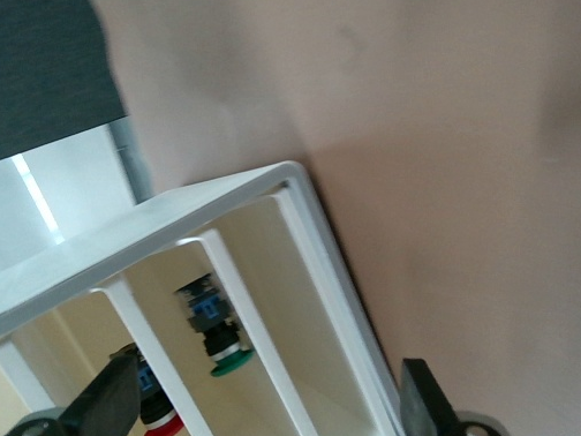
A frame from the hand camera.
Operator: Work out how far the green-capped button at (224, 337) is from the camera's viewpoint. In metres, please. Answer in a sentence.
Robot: The green-capped button at (224, 337) sits 0.362 m from the camera.
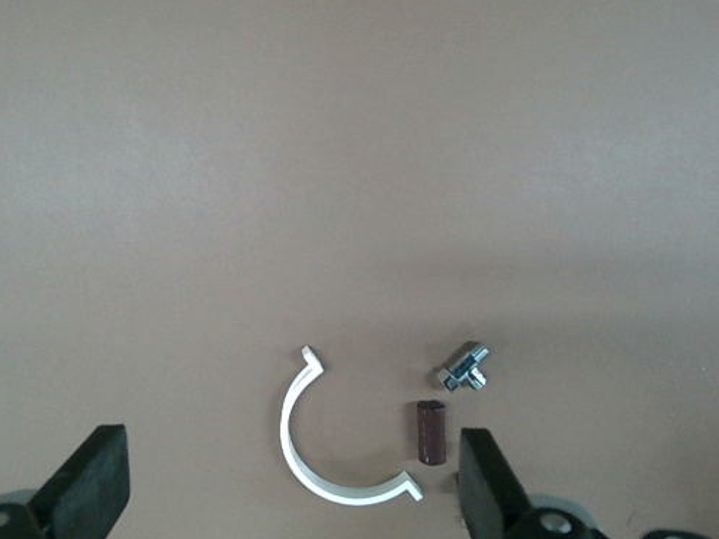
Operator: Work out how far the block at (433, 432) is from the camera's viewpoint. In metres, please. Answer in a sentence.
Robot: The block at (433, 432) sits 0.594 m from the camera.
